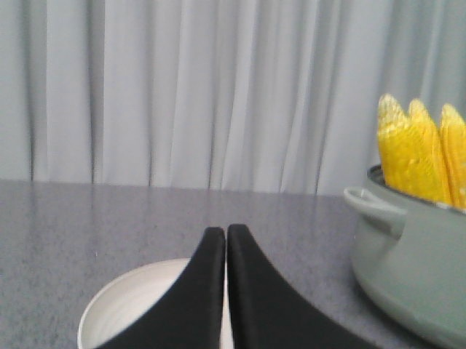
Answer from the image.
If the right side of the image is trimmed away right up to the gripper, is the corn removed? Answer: yes
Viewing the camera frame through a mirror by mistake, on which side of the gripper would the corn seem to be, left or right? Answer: left
